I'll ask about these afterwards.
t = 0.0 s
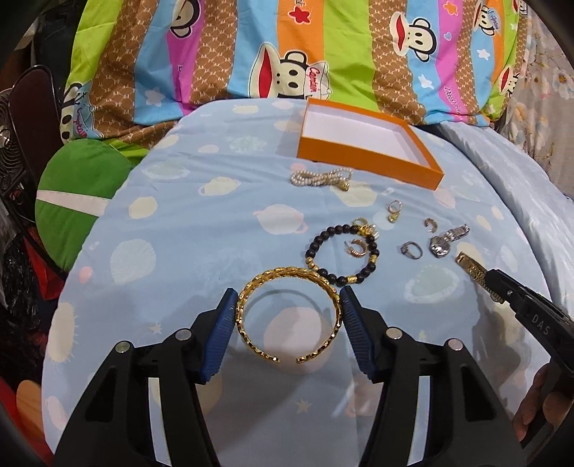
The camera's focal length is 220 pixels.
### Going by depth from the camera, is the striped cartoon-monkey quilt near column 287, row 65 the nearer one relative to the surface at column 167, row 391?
No.

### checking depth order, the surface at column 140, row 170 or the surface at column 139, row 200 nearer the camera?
The surface at column 139, row 200.

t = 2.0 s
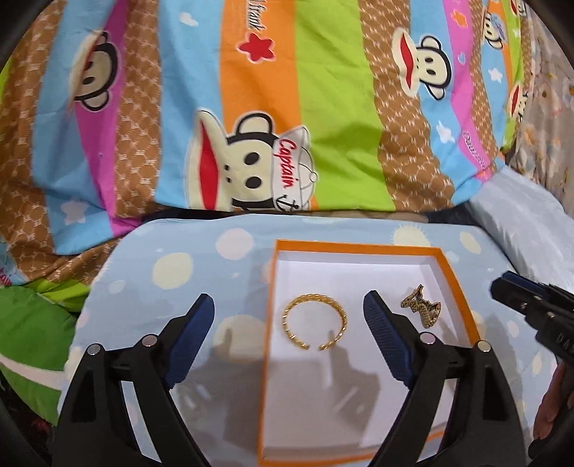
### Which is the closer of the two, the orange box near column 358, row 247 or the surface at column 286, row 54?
The orange box near column 358, row 247.

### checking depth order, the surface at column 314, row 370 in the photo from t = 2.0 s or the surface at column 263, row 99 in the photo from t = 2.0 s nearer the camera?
The surface at column 314, row 370 in the photo from t = 2.0 s.

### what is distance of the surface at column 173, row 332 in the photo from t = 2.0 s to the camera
7.4 centimeters.

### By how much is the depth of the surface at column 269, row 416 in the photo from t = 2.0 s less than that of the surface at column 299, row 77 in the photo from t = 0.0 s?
33.0 centimeters.

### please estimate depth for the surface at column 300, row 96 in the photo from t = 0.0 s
46.7 centimeters.

